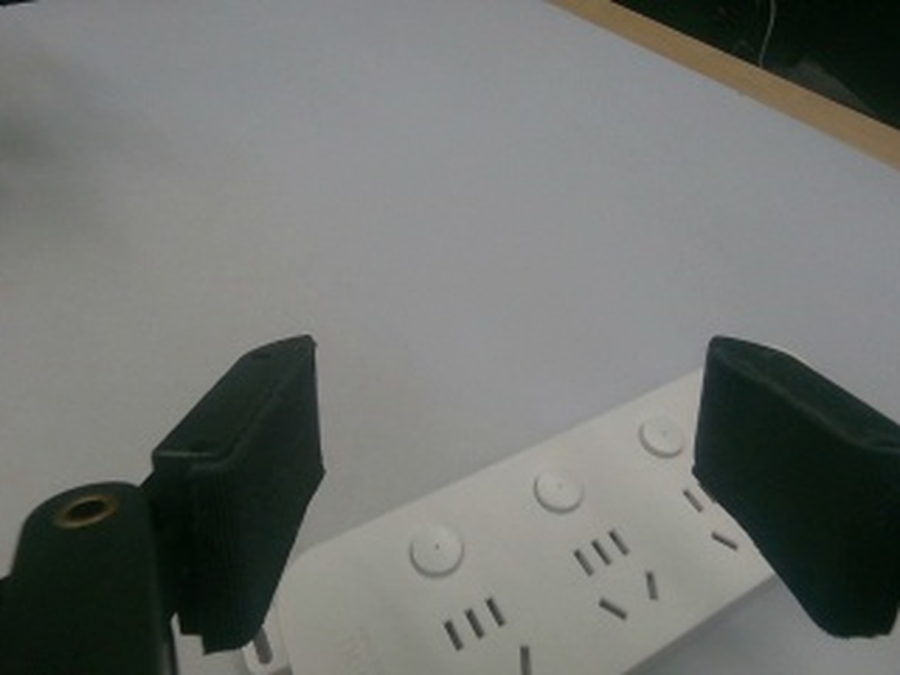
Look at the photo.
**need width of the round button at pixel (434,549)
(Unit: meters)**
0.014 m.

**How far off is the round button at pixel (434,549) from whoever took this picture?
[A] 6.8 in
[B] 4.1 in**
[A]

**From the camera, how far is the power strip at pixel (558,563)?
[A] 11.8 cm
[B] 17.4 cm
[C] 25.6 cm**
[B]

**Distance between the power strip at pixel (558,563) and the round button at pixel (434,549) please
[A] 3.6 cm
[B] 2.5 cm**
[A]

